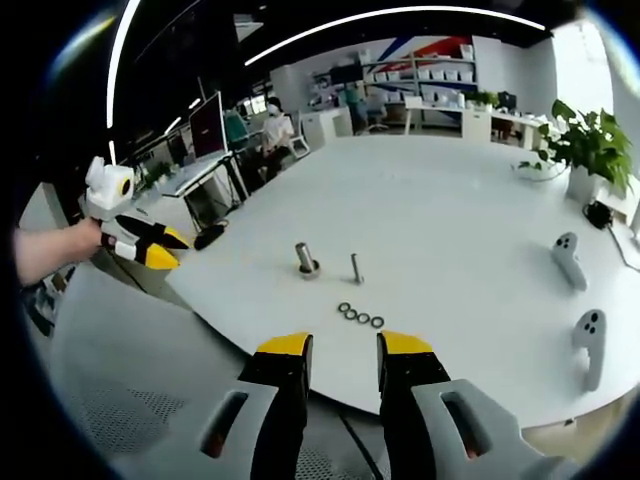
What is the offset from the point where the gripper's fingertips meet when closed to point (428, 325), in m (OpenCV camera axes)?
(0.111, 0.059, 0.121)

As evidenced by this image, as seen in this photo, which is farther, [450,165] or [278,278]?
[450,165]

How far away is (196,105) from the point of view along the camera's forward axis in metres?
3.404

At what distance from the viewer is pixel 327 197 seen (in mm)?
585

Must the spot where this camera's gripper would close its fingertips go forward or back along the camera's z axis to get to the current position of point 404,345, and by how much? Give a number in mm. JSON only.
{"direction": "back", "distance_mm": 41}

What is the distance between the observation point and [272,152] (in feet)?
7.289

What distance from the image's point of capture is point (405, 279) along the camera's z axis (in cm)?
31.8

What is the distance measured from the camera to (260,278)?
0.387m

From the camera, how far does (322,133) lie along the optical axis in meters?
3.221

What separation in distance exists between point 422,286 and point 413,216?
0.189 metres

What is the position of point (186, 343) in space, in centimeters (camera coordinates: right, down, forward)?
(-27.2, 18.7, 27.7)

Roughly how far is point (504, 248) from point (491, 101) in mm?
3132

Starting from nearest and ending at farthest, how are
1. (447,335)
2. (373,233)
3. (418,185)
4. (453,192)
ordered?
(447,335), (373,233), (453,192), (418,185)

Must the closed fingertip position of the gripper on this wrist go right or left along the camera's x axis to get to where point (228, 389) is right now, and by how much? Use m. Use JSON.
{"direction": "left", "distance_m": 0.049}

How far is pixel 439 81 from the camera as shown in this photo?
334.0cm

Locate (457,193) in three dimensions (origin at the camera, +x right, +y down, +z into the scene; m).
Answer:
(0.314, -0.122, 0.480)

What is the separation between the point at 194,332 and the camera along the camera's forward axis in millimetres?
308

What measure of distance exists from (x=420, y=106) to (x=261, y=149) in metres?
2.098

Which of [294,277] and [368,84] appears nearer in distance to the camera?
[294,277]

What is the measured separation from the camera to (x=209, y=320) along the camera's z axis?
0.322 meters

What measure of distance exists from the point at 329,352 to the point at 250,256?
0.291 meters

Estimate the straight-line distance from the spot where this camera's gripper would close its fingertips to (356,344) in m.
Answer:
0.149

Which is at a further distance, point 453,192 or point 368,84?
point 368,84

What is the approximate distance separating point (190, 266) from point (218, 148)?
17.76 inches

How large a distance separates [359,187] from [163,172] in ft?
10.530

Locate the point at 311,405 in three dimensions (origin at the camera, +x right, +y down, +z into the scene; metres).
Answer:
(-0.031, 0.200, 0.198)

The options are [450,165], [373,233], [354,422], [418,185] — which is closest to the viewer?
[354,422]
